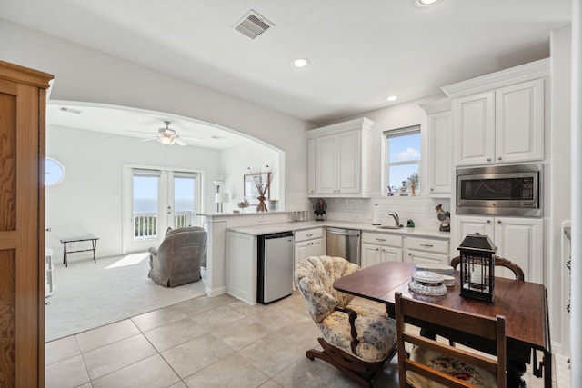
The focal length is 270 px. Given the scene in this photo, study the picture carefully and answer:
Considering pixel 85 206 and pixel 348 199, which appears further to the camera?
pixel 85 206

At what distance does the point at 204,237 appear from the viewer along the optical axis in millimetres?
4406

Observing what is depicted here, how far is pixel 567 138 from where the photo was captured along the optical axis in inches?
89.9

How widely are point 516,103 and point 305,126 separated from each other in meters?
3.15

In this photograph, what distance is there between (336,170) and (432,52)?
2.30 meters

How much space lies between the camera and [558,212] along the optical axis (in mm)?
2322

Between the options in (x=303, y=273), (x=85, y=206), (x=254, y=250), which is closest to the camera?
(x=303, y=273)

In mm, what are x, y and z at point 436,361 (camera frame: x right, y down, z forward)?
(815, 934, 1482)

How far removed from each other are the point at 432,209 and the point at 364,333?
102 inches

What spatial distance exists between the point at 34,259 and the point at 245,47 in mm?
2347

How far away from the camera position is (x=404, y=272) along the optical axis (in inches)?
81.7

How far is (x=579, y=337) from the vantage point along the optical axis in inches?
28.4

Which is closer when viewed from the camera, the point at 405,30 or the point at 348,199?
the point at 405,30

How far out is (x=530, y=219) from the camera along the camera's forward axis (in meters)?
2.58

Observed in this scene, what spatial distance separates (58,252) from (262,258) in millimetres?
4926

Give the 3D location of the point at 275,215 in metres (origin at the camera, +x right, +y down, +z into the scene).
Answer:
(-0.27, 0.37, 4.48)

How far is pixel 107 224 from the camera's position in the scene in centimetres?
612

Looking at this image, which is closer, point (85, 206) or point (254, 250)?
point (254, 250)

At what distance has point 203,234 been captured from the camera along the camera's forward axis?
14.4 ft

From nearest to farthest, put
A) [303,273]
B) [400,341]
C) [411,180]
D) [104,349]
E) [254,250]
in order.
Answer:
[400,341] < [303,273] < [104,349] < [254,250] < [411,180]

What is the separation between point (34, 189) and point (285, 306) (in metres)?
2.80

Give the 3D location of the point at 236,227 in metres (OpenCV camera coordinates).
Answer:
(-0.80, 0.50, 3.91)

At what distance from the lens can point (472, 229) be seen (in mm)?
2910
